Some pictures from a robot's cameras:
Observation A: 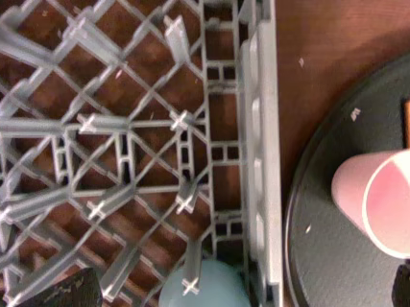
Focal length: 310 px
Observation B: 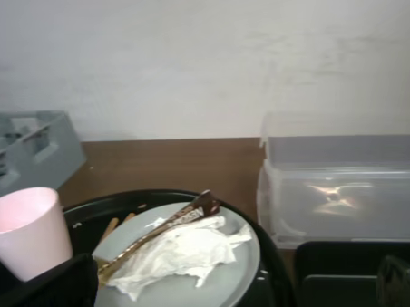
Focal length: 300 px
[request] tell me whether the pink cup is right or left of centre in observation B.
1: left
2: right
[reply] 1
